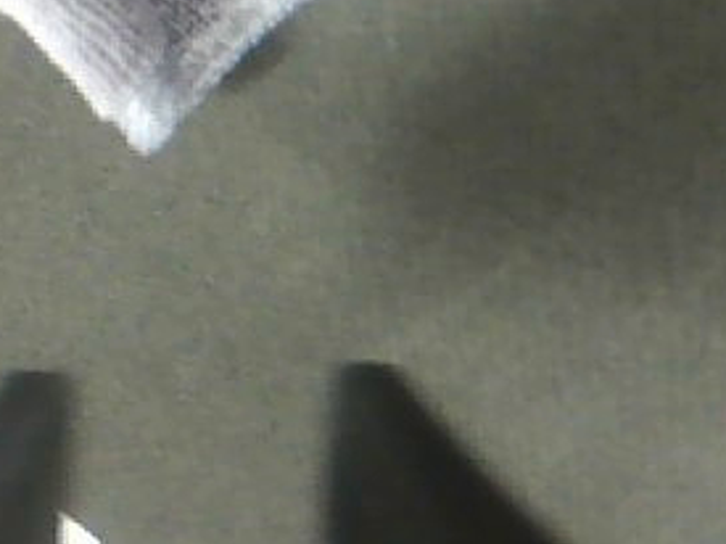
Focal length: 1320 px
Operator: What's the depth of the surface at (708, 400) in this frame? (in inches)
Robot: about 6.5 in
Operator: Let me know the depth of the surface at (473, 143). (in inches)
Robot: about 6.0 in
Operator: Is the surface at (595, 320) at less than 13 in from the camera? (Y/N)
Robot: Y
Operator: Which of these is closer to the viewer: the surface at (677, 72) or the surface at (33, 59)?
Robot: the surface at (677, 72)
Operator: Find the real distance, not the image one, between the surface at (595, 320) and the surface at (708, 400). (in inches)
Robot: about 0.6 in
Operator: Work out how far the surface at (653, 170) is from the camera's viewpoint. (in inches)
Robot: about 5.8 in
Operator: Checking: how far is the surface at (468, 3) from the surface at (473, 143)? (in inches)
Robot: about 0.7 in
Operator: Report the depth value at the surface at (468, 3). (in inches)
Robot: about 5.5 in
